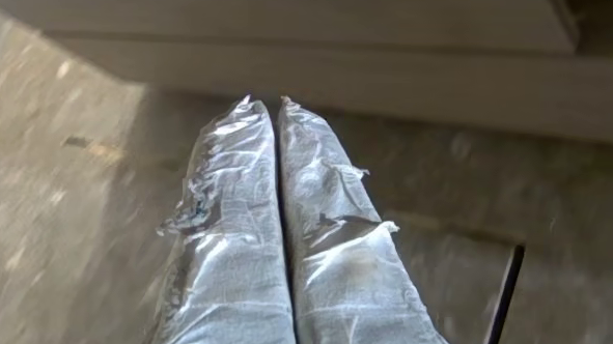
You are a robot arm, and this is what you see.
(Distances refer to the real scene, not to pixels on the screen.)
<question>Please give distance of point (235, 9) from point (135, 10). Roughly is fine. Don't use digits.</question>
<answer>Five centimetres.</answer>
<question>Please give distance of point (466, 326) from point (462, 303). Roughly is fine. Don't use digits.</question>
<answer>One centimetre.</answer>
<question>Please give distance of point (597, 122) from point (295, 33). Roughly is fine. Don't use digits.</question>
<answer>Eleven centimetres.</answer>
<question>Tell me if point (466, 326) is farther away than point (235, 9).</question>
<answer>Yes.</answer>
